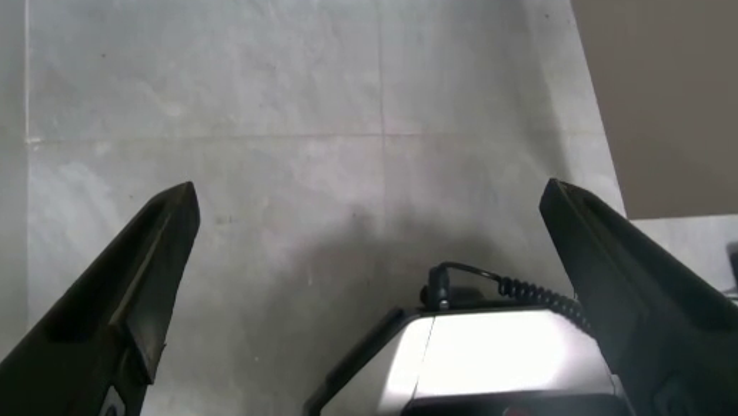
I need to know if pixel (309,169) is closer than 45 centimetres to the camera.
no
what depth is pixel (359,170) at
~77 centimetres
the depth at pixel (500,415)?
~51 centimetres
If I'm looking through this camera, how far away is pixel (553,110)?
~82 centimetres
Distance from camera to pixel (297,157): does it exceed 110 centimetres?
no
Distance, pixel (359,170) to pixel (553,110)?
~35 centimetres
